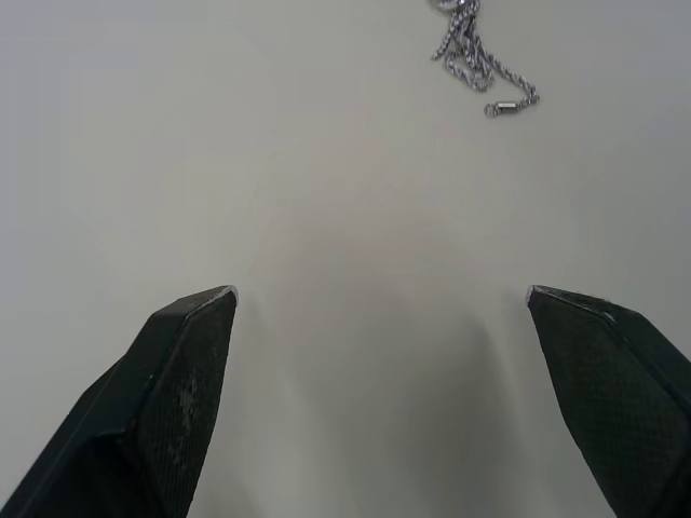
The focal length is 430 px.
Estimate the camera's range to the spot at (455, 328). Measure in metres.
0.124 m
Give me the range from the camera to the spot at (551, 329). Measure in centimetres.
9.1 cm
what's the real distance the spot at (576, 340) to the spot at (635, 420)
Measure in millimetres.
19 mm
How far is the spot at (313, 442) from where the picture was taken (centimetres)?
11.2 cm
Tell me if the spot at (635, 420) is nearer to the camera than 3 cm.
No
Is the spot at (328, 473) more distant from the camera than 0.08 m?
Yes
